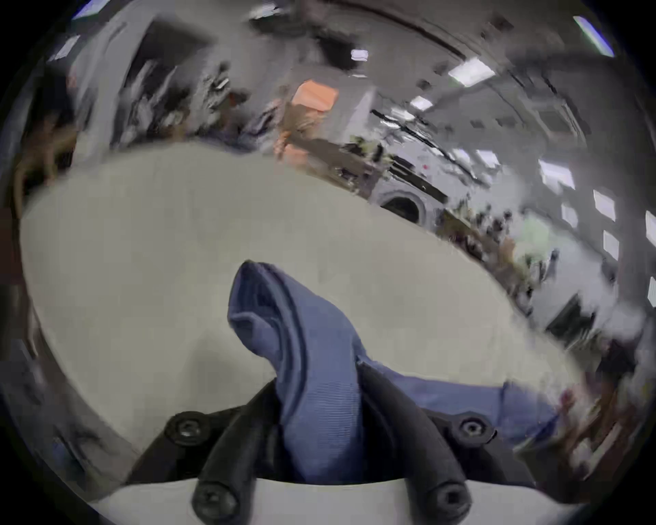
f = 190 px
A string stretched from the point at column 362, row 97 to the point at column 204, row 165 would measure 6302 millimetres.
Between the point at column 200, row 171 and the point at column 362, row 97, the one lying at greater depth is the point at column 362, row 97.
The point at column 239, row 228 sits 337 millimetres from the camera.
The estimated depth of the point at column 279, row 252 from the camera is 332 millimetres.
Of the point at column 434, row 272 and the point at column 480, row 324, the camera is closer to the point at column 480, row 324.
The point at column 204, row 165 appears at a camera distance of 500 millimetres.
